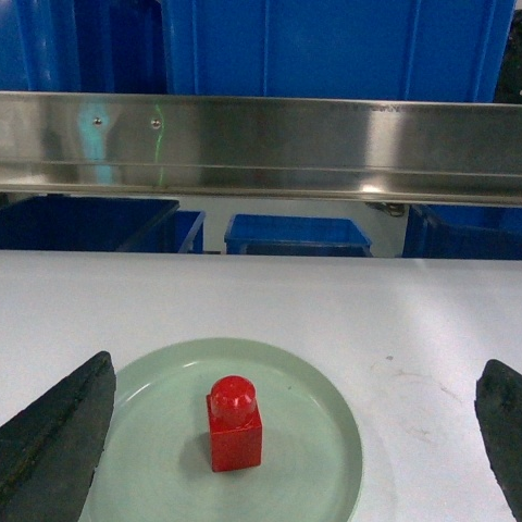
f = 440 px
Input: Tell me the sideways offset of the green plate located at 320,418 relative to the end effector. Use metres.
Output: 0.036 m to the right.
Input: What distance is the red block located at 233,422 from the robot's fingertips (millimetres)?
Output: 163 mm.
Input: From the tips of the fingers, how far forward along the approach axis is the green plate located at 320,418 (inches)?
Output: 5.3 in.
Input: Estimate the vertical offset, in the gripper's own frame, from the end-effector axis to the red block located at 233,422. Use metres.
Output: 0.130 m down.
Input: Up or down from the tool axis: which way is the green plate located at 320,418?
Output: Down.
